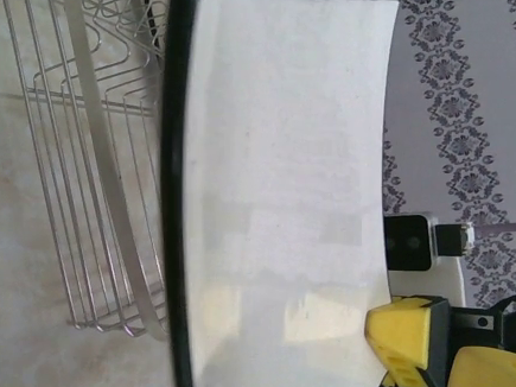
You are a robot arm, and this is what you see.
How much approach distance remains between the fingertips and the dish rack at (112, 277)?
11.8 inches
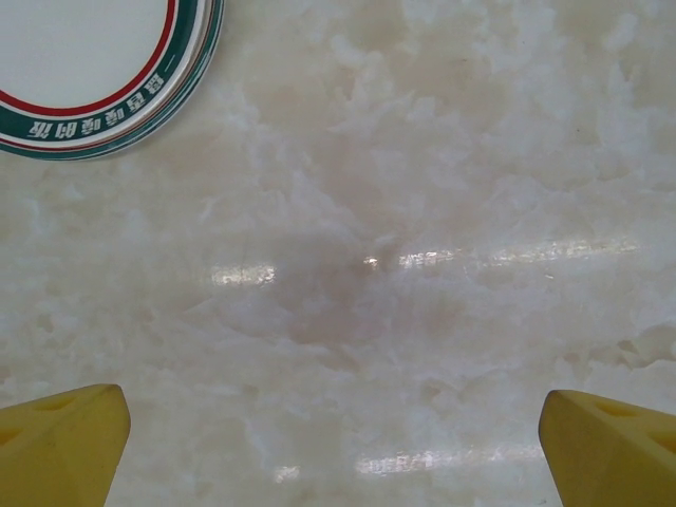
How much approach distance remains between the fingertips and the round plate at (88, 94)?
7.9 inches
